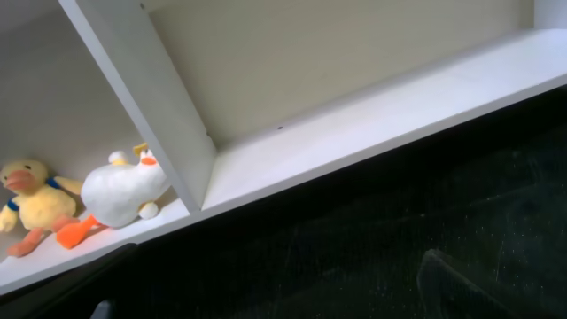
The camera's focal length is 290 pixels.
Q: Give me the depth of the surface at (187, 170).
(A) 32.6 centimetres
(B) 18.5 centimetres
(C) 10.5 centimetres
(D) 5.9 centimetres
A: (A)
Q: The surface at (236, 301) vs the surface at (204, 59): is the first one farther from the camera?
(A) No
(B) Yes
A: (A)
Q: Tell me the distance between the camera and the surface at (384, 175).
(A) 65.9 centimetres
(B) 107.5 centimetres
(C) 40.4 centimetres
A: (C)
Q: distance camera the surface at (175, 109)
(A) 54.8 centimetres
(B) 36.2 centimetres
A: (B)
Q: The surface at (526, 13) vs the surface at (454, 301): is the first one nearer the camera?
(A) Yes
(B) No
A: (B)
